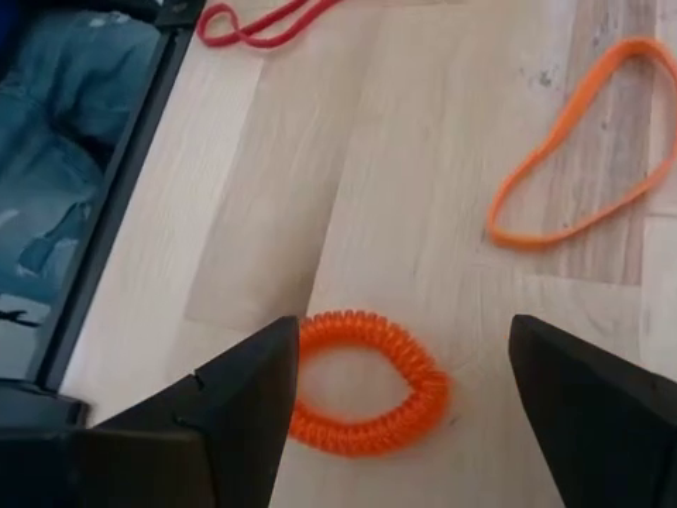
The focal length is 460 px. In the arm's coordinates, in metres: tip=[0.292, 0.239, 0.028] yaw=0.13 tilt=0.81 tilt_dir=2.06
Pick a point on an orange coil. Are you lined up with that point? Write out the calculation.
Orange coil: pixel (370, 381)
Where the gripper would land, going straight down: (426, 350)
Offset right in the picture ≈ -0.018 m
Offset up in the picture ≈ -0.008 m
Picture right, in the arm's axes = (cos(yaw), sin(yaw)) = (cos(0.13), sin(0.13)) = (0.992, 0.130)
Picture up, in the arm's axes = (-sin(yaw), cos(yaw)) = (-0.130, 0.992)
Move = offset right × picture right + offset up × picture up = -0.018 × (0.992, 0.130) + (-0.008) × (-0.130, 0.992) = (-0.017, -0.010) m
Goal = tip + move = (0.292, 0.239) + (-0.017, -0.010) = (0.275, 0.229) m
Length of the move = √((-0.017)² + (-0.010)²) = 0.01972 m
Lined up (within 0.02 m)? 0.01972 < 0.02, so yes
